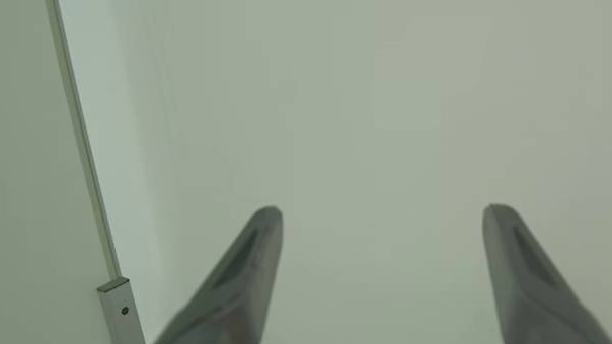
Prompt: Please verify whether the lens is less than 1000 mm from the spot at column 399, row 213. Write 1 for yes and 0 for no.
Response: 1

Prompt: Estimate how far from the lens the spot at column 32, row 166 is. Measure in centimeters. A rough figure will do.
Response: about 69 cm

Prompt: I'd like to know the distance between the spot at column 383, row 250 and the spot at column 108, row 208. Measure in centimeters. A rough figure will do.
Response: about 43 cm

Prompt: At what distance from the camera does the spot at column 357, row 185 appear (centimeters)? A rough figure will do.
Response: about 60 cm

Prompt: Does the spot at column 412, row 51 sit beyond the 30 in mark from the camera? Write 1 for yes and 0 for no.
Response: 0

